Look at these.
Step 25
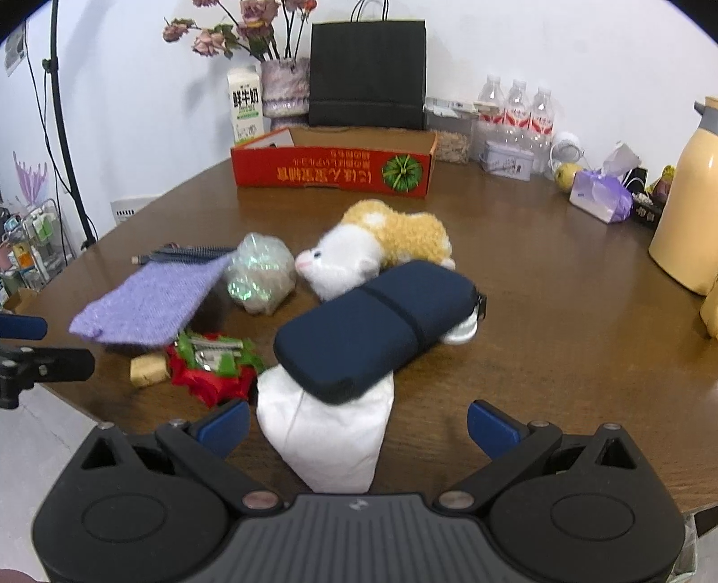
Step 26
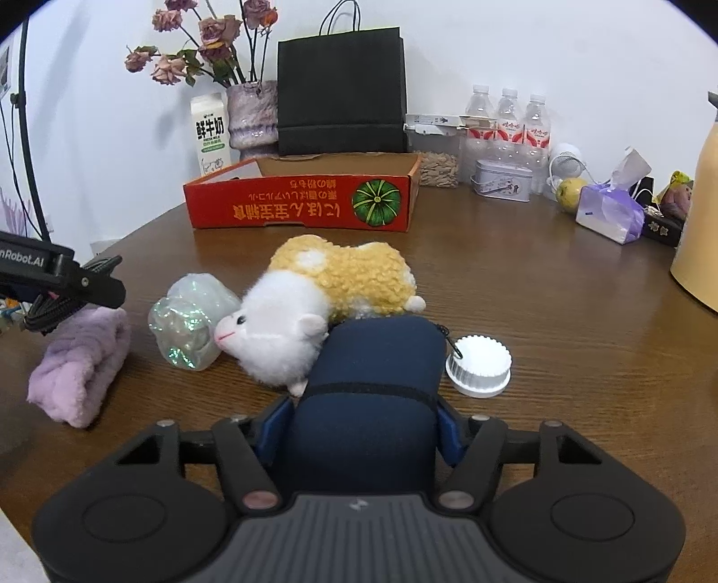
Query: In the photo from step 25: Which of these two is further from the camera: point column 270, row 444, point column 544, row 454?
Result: Point column 270, row 444.
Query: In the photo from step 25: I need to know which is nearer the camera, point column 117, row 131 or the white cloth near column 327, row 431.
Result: The white cloth near column 327, row 431.
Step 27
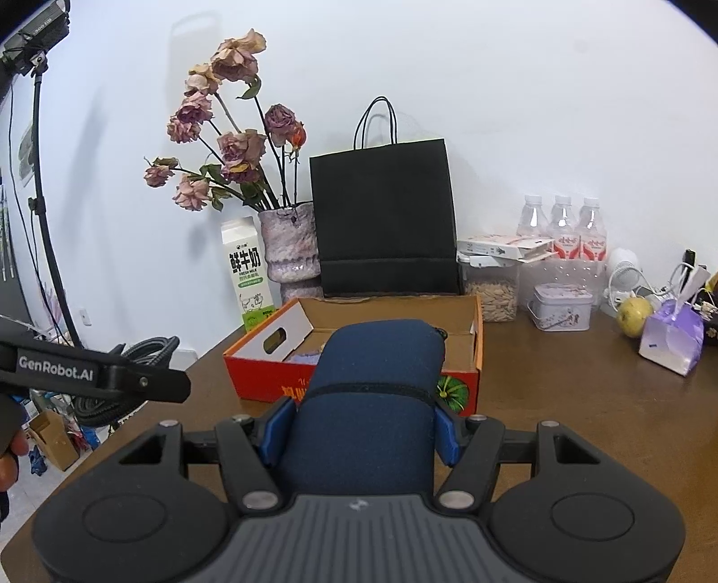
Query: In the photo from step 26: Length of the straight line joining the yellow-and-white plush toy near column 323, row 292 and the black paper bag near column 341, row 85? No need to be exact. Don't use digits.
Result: Fifty-three centimetres.
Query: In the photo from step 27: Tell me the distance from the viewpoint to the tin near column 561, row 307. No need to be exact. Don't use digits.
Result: Forty-nine centimetres.
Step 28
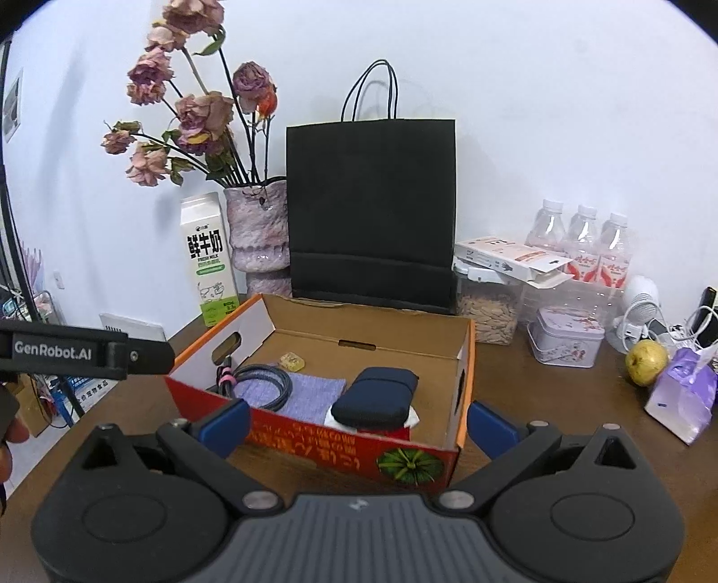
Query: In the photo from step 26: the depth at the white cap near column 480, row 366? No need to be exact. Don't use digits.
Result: Eighteen centimetres.
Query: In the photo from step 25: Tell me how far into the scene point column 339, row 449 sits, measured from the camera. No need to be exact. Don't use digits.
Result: Seventeen centimetres.
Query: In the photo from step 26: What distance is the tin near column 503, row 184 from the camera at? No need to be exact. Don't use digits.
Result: Fifty-four centimetres.
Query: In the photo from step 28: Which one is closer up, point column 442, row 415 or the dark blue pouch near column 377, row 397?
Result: The dark blue pouch near column 377, row 397.
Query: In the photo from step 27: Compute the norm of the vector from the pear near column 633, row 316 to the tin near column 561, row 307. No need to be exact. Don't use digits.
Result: Fourteen centimetres.
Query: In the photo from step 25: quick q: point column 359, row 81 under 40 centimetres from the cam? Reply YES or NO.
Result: NO.
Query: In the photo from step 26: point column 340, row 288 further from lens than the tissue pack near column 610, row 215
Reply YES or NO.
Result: NO.
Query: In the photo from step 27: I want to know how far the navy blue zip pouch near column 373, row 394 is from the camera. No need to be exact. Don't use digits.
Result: Twelve centimetres.
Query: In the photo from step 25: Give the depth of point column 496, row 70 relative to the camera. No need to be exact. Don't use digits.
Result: Fifty-six centimetres.
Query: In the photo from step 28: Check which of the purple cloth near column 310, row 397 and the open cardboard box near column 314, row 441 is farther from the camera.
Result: The purple cloth.
